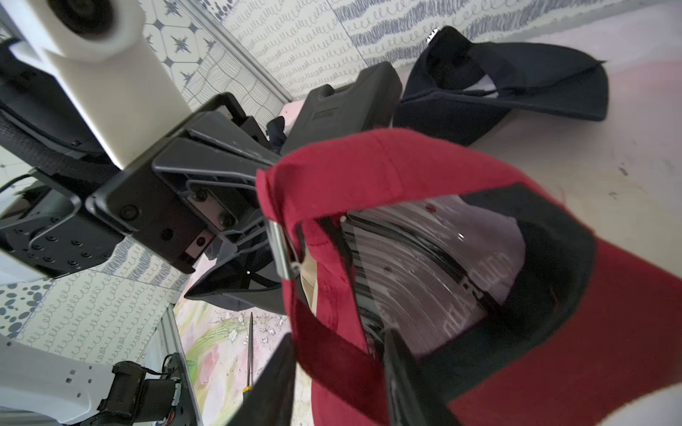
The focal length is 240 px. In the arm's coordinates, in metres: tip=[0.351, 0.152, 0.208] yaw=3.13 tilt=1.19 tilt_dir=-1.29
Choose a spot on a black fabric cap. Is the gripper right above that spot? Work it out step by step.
Black fabric cap: pixel (548, 78)
Where the gripper would land: (460, 376)
Error right in the image ≈ 0.170 m
Error up in the image ≈ 0.246 m
Image right, in the arm's axes = (cos(yaw), sin(yaw)) = (cos(3.13), sin(3.13)) = (-1.000, 0.012)
Image up, in the arm's axes = (-sin(yaw), cos(yaw)) = (-0.012, -1.000)
Move = error right × image right + error up × image up = 0.170 × (-1.000, 0.012) + 0.246 × (-0.012, -1.000) = (-0.173, -0.244) m
Target = tip + move = (0.351, 0.152) + (-0.173, -0.244) = (0.178, -0.092) m
Distance to move = √((-0.173)² + (-0.244)²) = 0.299 m
Lined up (within 0.02 m)? 0.299 ≥ 0.02, so no
